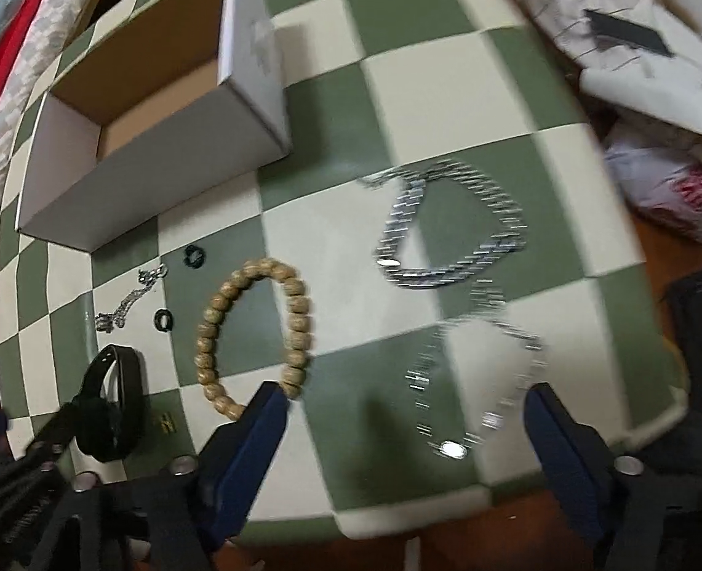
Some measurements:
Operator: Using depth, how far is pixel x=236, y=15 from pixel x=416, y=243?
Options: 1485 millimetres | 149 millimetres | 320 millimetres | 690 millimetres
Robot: 149 millimetres
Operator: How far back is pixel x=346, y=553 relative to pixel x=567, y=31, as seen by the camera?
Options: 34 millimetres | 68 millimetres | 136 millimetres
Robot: 136 millimetres
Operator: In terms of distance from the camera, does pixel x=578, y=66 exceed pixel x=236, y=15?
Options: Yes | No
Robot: Yes
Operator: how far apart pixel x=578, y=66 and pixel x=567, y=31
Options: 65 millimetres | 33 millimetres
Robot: 65 millimetres
